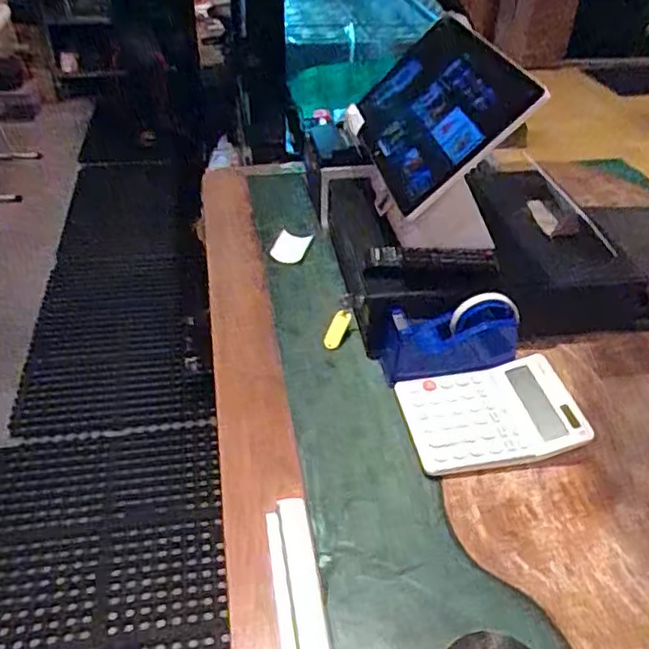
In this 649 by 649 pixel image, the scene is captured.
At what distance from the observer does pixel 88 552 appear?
1592 mm

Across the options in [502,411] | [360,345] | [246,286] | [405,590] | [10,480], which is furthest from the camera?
[10,480]

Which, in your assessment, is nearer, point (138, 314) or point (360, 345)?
point (360, 345)

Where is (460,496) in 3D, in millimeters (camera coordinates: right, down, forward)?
(138, 175, 659)

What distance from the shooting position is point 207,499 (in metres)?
1.712

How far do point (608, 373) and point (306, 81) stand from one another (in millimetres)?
986

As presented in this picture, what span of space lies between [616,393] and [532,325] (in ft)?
0.422

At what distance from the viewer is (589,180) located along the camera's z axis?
3.874ft

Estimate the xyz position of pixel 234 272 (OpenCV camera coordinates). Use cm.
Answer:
(-14.5, -8.4, 104.3)

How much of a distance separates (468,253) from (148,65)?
214.6 centimetres

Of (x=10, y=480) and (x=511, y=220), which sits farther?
(x=10, y=480)

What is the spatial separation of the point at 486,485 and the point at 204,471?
48.18 inches

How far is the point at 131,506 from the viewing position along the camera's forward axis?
169.4cm

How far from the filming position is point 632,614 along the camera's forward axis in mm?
570

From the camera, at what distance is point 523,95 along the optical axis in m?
0.642

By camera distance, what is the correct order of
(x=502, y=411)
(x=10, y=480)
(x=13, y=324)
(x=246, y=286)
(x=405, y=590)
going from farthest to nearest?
(x=13, y=324)
(x=10, y=480)
(x=246, y=286)
(x=502, y=411)
(x=405, y=590)

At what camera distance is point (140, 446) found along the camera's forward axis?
5.985 ft

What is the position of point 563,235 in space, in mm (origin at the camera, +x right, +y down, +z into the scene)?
(319, -119, 866)

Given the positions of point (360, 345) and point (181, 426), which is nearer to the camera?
point (360, 345)

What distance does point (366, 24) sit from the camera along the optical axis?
1.297m

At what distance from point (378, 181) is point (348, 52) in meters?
0.523

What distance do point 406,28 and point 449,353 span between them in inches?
32.60

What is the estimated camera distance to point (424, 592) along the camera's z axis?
1.920 ft
